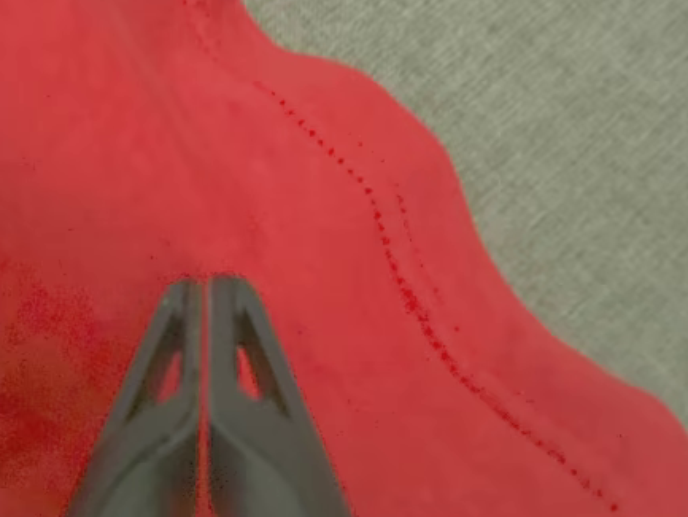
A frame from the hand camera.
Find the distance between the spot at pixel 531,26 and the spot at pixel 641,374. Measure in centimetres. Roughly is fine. 7 cm
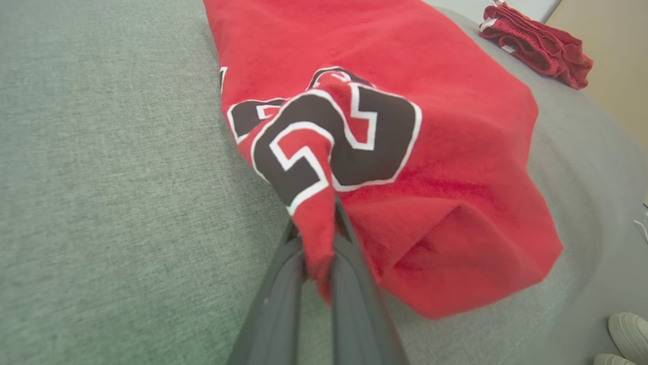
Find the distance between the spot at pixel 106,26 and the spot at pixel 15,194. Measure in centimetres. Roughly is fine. 14 cm
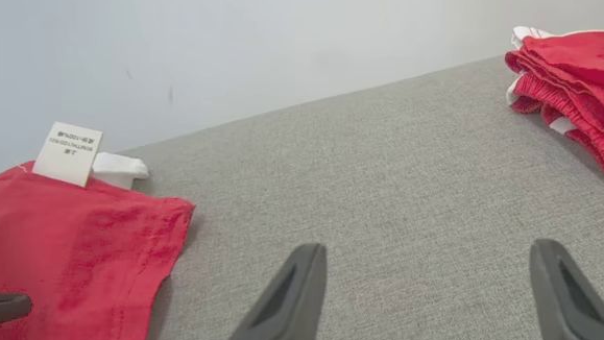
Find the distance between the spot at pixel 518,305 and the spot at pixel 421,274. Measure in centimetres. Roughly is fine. 5 cm
